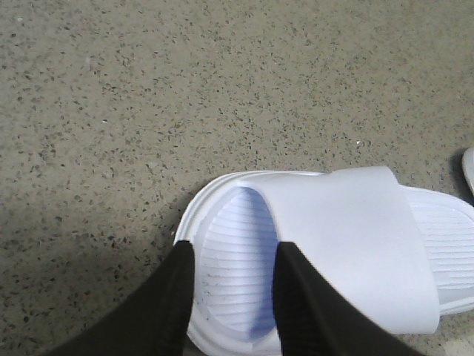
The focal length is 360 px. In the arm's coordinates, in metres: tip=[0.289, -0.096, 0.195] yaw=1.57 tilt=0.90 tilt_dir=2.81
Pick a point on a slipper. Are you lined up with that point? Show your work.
Slipper: at (390, 244)
Going straight down, the gripper lands at: (168, 297)
Offset right in the image ≈ 0.095 m
Offset up in the image ≈ 0.025 m
Image right, in the arm's axes = (cos(yaw), sin(yaw)) = (cos(1.57), sin(1.57)) = (0.001, 1.000)
Image up, in the arm's axes = (-sin(yaw), cos(yaw)) = (-1.000, 0.001)
Move = offset right × image right + offset up × image up = 0.095 × (0.001, 1.000) + 0.025 × (-1.000, 0.001) = (-0.025, 0.095) m
Goal = tip + move = (0.289, -0.096) + (-0.025, 0.095) = (0.264, -0.001) m
Distance to move = √((-0.025)² + 0.095²) = 0.098 m
Lined up (within 0.02 m)? 0.098 ≥ 0.02, so no
